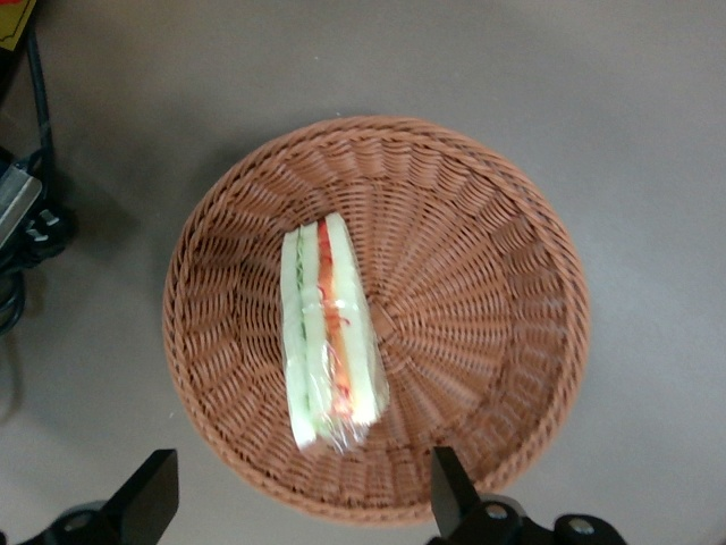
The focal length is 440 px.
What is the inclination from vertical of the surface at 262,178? 26°
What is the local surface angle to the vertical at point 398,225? 86°
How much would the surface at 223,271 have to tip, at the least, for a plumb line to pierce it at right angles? 59°
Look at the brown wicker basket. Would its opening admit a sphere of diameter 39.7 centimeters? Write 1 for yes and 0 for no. 0
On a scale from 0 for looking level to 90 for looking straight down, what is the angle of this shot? 80°
